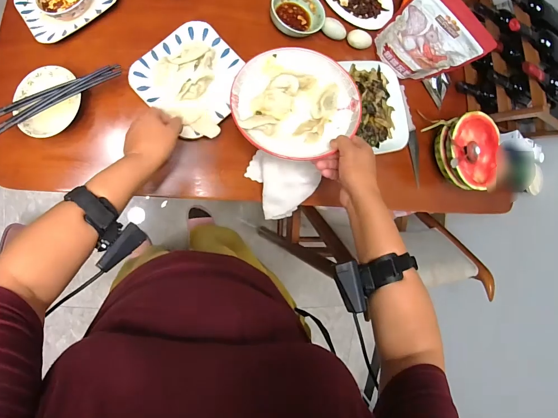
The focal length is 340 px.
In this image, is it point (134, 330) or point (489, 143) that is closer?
point (134, 330)

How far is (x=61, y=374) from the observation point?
0.668 ft

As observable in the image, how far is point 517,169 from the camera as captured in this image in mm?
775

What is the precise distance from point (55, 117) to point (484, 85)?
0.974 metres

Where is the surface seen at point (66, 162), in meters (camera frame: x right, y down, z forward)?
(-0.368, -0.089, 0.514)

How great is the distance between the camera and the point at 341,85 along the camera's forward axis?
1.753 feet

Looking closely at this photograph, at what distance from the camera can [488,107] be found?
2.472 ft

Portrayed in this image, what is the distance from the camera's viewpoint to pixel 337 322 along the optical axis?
165.0 cm

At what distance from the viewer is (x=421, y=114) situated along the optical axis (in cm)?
72.8

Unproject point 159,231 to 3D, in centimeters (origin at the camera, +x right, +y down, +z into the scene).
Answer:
(-46.6, 8.9, 127.9)

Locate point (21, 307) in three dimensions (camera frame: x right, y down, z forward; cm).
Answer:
(-22.1, 8.7, 22.7)

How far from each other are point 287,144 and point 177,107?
0.686 ft

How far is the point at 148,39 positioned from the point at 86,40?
12.0 cm

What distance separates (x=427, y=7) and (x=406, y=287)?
0.501 metres

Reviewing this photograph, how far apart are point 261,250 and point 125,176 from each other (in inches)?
43.17

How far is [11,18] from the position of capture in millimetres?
452

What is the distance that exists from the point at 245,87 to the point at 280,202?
208 millimetres

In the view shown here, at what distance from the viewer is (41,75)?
0.444 metres

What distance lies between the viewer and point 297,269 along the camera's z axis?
151.2cm
